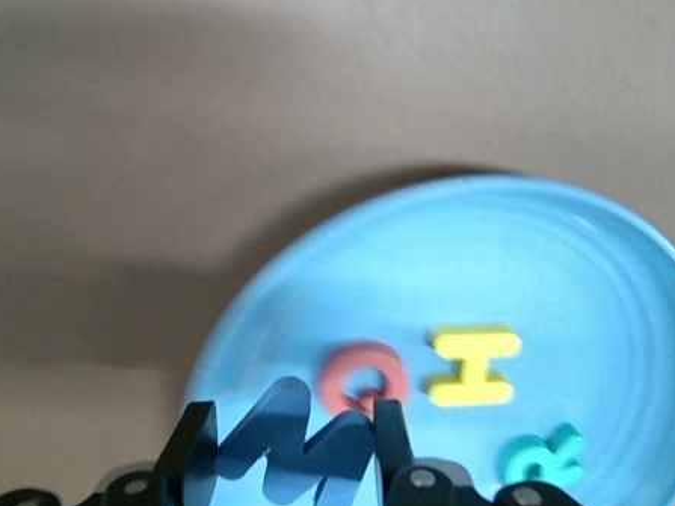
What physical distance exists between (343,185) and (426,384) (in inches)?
3.31

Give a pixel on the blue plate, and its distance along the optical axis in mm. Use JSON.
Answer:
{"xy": [631, 305], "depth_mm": 222}

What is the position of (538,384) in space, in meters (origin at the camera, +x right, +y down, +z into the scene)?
(0.079, 0.051, 0.233)

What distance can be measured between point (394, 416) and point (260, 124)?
9.7 cm

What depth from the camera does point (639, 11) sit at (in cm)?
18.8

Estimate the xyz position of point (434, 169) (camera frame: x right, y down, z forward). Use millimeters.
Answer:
(33, -28, 199)

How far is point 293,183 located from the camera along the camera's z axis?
0.632ft

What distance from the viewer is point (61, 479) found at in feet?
0.73

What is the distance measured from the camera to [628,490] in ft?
0.81

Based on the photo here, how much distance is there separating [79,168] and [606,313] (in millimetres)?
195

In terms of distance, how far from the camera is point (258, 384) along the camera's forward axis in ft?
0.69

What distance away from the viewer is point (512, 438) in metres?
0.24

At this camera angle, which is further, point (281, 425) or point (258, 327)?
point (258, 327)

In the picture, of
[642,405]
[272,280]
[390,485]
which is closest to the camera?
[390,485]

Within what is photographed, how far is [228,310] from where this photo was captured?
0.677 feet

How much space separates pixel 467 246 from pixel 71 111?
0.14 metres

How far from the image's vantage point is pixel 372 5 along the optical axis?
17.5 cm

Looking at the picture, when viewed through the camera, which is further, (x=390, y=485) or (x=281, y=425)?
(x=281, y=425)
